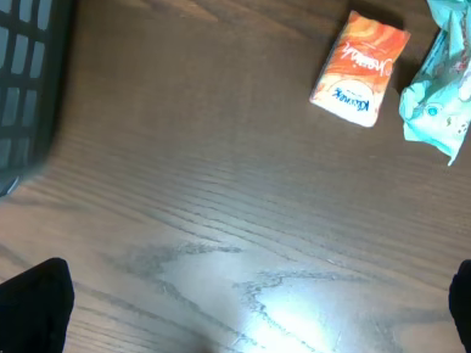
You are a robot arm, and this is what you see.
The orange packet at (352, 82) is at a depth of 29 cm.
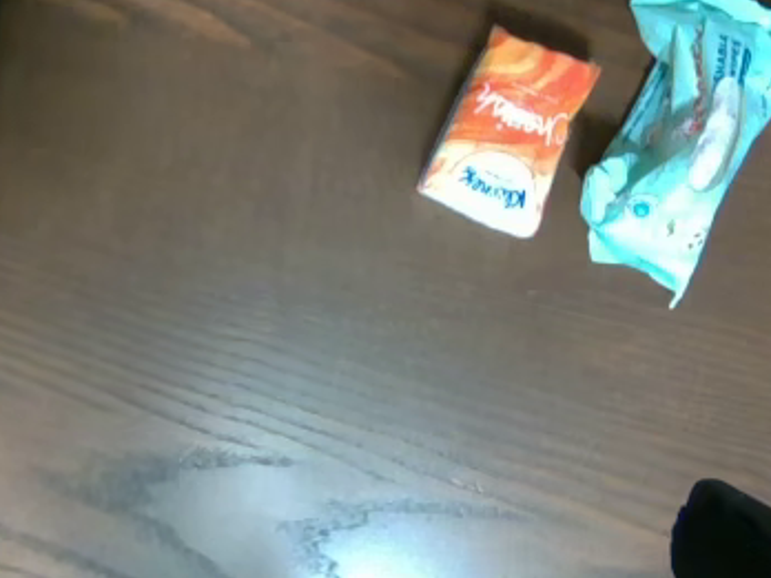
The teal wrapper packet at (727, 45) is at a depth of 27 cm.
